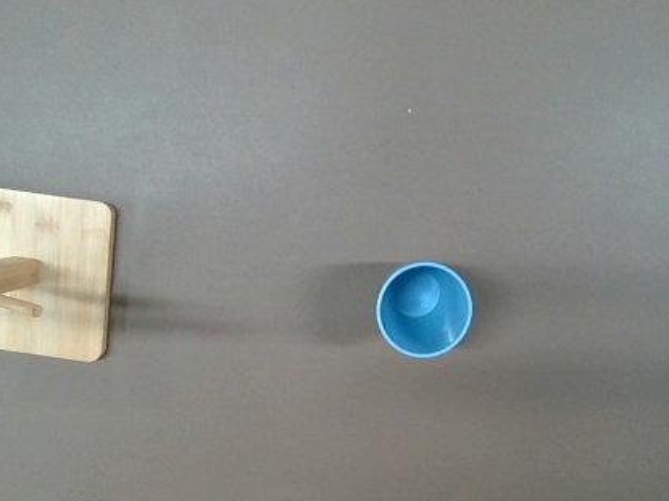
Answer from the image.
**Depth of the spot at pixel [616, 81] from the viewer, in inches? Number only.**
23.4

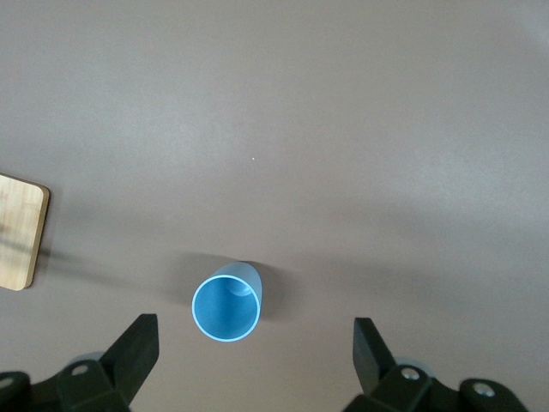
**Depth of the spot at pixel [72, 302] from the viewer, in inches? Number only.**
19.4

